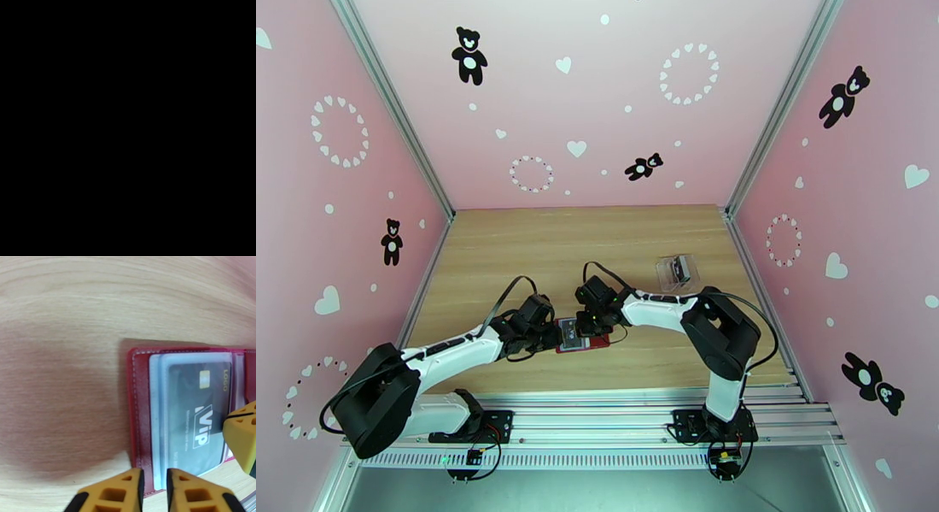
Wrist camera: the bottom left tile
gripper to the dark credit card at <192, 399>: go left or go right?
right
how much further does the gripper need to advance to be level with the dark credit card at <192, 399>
34 mm
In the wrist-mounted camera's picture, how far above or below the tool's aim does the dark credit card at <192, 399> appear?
up: 29 mm
